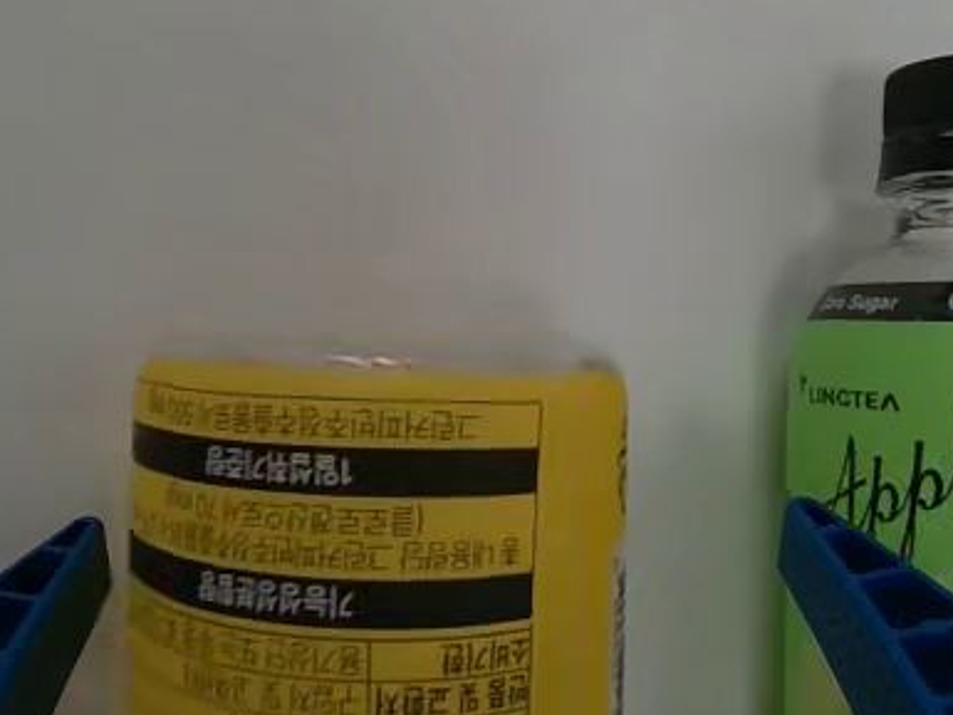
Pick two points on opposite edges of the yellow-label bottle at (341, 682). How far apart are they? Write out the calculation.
Actual size ≈ 5.7 cm
Edge pixels: (125, 679), (620, 688)
Apparent size = sqrt((620 - 125)^2 + (688 - 679)^2) = 495 px
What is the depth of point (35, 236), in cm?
14.6
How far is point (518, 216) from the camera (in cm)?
17.6
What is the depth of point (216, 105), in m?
0.157
